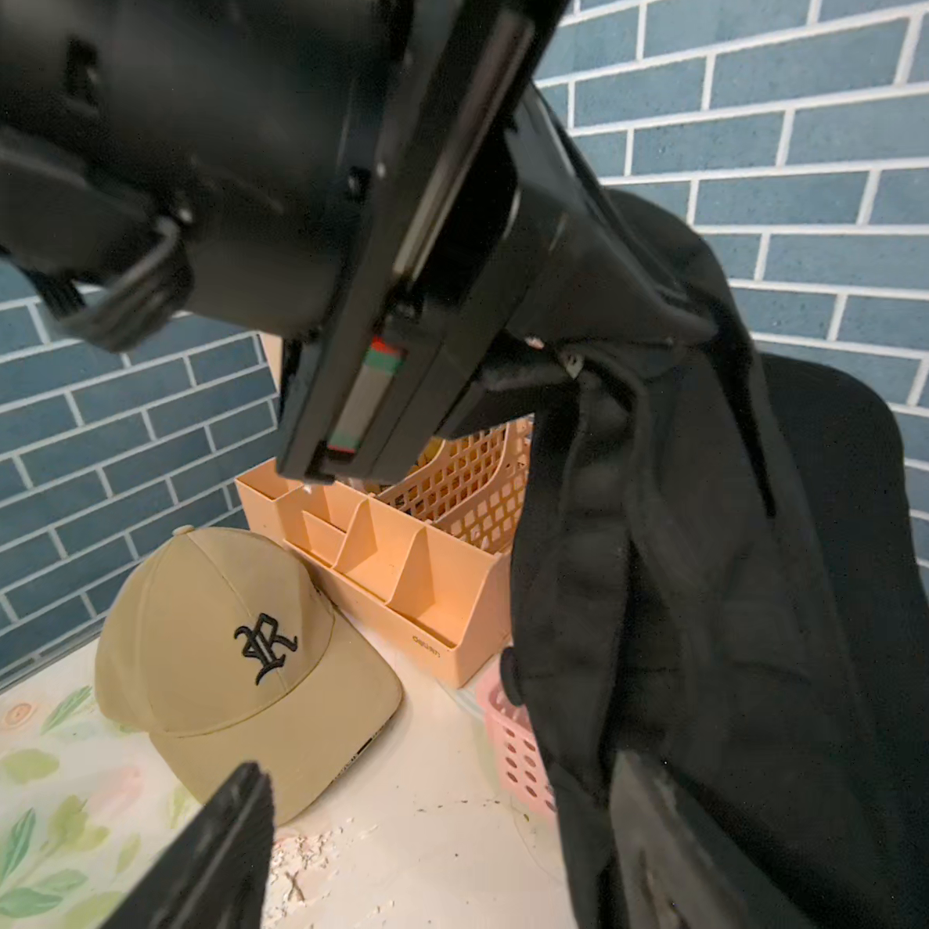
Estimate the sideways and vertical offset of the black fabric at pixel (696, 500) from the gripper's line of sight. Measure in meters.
0.055 m to the right, 0.034 m up
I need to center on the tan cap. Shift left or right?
left
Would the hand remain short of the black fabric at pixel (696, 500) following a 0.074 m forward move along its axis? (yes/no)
no
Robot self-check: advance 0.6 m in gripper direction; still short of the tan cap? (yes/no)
no
